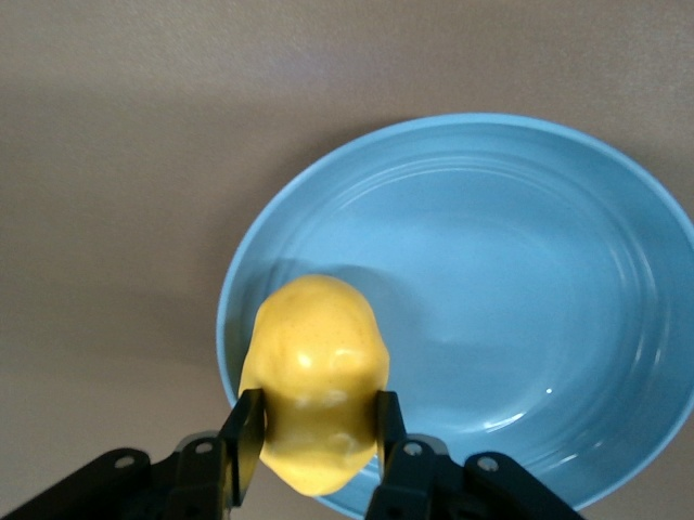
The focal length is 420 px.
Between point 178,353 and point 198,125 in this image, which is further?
point 178,353

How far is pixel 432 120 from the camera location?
0.137 meters

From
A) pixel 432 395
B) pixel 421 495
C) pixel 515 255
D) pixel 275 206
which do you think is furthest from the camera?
pixel 432 395

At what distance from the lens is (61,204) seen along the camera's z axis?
0.183m

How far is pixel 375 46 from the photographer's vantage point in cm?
15.4

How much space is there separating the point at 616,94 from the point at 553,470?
0.170m

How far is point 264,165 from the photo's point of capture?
0.172m

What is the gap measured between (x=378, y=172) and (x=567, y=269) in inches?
3.51

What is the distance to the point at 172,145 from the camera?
17.1 cm

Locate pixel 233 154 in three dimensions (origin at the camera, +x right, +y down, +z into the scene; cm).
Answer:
(-4.7, -4.4, 17.1)

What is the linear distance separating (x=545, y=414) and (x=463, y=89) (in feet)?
0.498

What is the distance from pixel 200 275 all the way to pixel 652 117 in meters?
0.196

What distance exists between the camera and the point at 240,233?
0.184m

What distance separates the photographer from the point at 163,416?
222 millimetres

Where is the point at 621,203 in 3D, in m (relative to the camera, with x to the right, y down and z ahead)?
(0.102, -0.022, 0.156)

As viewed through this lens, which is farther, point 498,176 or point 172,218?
point 172,218

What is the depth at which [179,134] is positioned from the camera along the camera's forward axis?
0.557 feet
